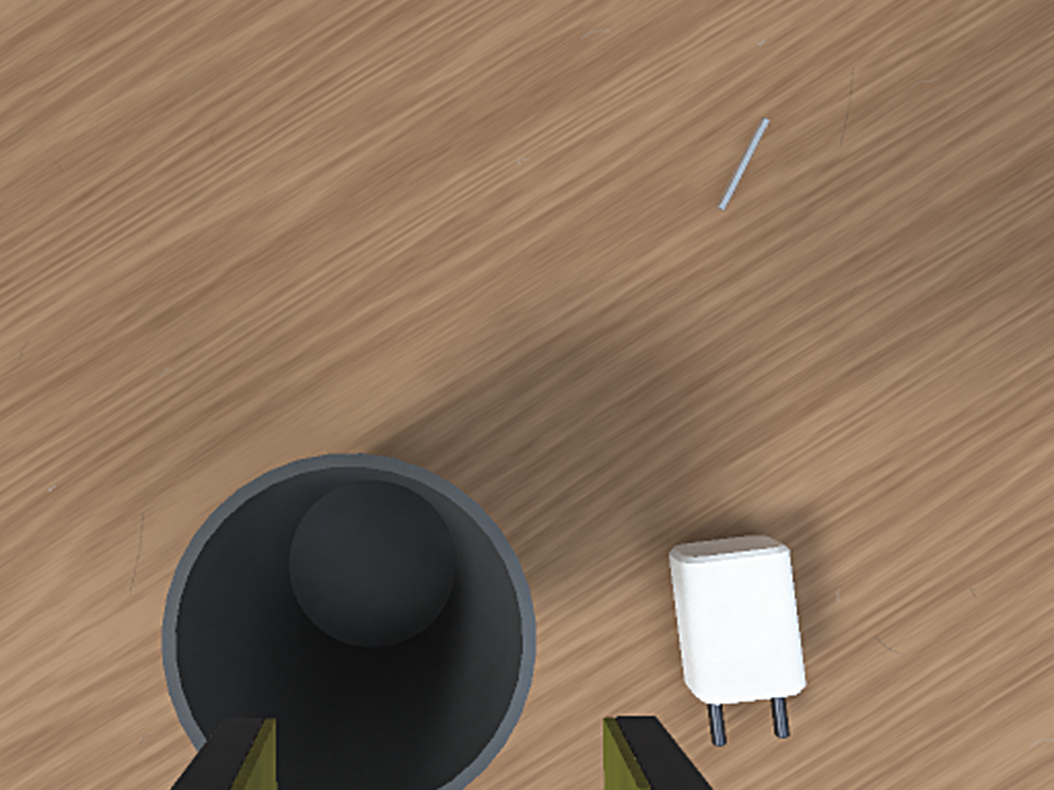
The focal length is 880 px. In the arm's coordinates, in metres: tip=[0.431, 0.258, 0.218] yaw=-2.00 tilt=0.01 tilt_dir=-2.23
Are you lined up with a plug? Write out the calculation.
Plug: at (738, 626)
Spot straight below the gripper: (434, 559)
Offset right in the image ≈ 0.087 m
Offset up in the image ≈ -0.016 m
Image right, in the arm's axes = (cos(yaw), sin(yaw)) = (cos(-2.00), sin(-2.00)) = (-0.416, -0.909)
Image up, in the arm's axes = (-sin(yaw), cos(yaw)) = (0.909, -0.416)
Move = offset right × image right + offset up × image up = 0.087 × (-0.416, -0.909) + (-0.016) × (0.909, -0.416) = (-0.051, -0.072) m
Goal = tip + move = (0.431, 0.258) + (-0.051, -0.072) = (0.380, 0.186) m
Distance to move = √((-0.051)² + (-0.072)²) = 0.088 m
Lined up (within 0.02 m)? 0.088 ≥ 0.02, so no
